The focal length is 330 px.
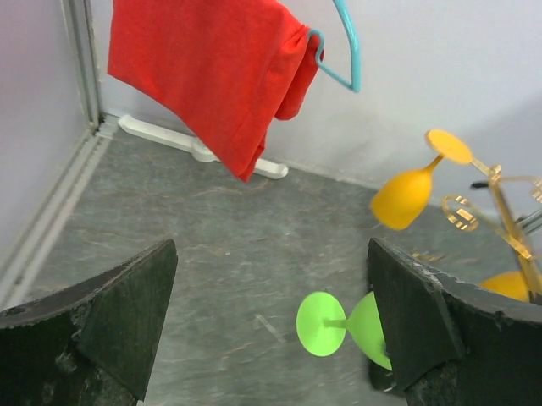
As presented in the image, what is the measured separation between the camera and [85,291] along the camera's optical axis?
8.8cm

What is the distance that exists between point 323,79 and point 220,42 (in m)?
0.27

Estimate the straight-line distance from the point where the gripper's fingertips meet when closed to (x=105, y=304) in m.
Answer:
0.08

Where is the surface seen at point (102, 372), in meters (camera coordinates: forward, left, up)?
(0.084, 0.045, -0.044)

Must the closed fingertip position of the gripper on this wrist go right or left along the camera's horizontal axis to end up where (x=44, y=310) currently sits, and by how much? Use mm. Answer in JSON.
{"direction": "left", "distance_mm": 50}

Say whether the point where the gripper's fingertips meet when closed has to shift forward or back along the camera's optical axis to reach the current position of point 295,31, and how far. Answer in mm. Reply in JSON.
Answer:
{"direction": "forward", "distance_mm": 196}

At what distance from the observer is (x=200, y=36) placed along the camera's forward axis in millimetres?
415

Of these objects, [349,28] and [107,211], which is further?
[107,211]

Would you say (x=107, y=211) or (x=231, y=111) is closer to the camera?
(x=231, y=111)

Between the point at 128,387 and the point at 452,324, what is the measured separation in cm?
9.3

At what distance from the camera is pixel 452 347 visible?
0.08 meters

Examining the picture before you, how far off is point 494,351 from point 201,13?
0.44 meters

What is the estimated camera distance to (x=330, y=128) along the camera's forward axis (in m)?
0.71

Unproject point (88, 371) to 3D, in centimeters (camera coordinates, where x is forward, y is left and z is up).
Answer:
(7.8, 4.5, -4.1)

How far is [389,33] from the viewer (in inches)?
21.67

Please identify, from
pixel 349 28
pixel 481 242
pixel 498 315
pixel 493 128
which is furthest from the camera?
pixel 481 242

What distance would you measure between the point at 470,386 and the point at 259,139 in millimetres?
386

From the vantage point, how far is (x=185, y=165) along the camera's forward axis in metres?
0.70

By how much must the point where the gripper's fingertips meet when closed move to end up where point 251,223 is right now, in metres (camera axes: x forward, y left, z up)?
(0.513, 0.046, -0.023)

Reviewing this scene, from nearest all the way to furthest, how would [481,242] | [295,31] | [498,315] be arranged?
[498,315] → [295,31] → [481,242]

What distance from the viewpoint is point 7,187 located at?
50.2cm

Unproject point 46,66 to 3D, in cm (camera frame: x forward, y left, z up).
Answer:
(52.9, 37.3, 22.1)

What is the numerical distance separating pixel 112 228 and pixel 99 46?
0.35 m

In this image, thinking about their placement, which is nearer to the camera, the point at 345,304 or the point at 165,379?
the point at 165,379

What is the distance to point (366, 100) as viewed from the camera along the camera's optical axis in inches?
25.57

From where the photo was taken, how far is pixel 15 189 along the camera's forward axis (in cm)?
52.5

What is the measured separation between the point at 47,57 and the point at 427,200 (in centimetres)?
66.8
